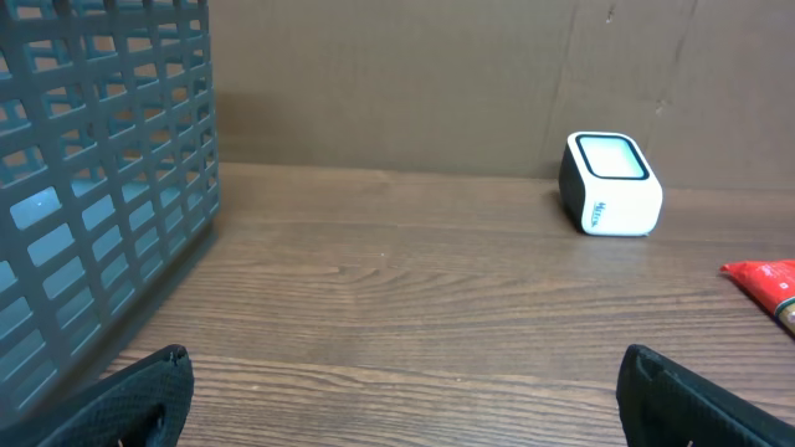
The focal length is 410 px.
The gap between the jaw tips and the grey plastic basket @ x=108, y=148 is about 253 mm.
